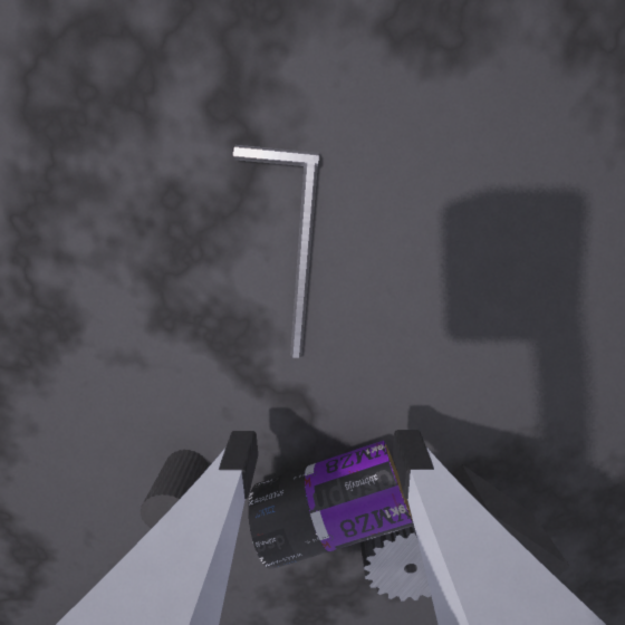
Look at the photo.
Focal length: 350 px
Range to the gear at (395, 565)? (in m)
Close to 0.166 metres.
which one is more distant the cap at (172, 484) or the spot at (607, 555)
The spot at (607, 555) sits farther back.
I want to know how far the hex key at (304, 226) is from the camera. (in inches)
It's roughly 4.9 inches from the lens.
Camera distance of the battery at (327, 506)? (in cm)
I'd estimate 13.4 centimetres.
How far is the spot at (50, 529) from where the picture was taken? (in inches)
The spot at (50, 529) sits about 6.8 inches away.
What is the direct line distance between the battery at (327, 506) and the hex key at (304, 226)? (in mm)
106 millimetres or so.
